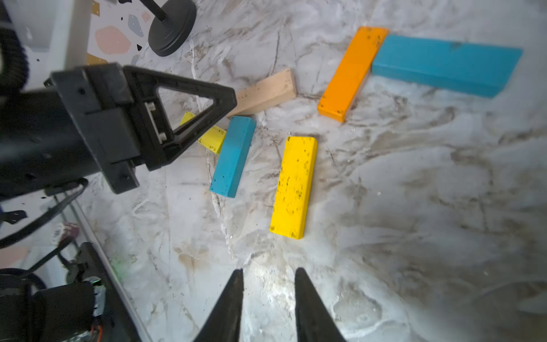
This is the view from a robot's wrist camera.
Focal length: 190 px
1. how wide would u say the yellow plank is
~3.2 cm
